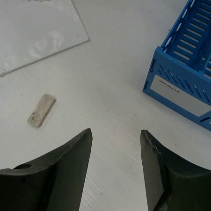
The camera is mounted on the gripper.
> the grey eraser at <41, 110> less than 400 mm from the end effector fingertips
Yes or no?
Yes
